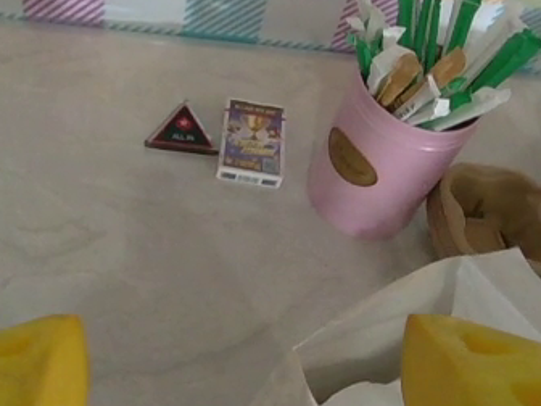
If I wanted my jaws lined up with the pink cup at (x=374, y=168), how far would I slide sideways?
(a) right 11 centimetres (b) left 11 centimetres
a
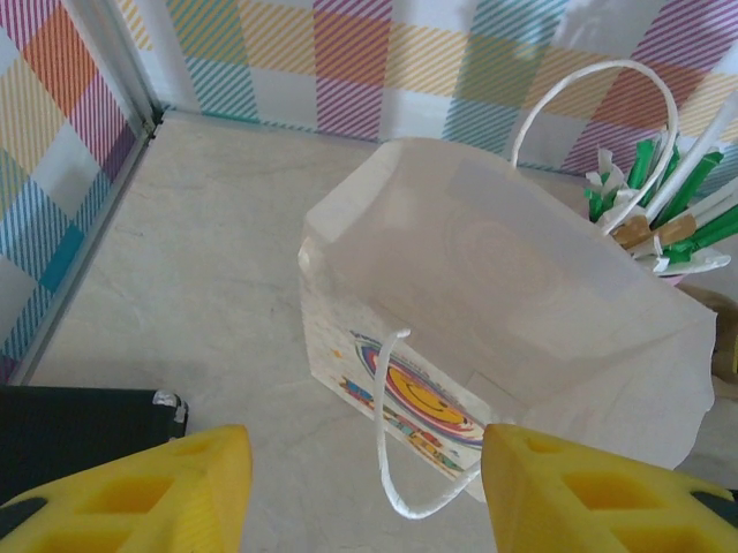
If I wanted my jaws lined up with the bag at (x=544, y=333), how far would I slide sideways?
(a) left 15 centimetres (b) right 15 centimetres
b
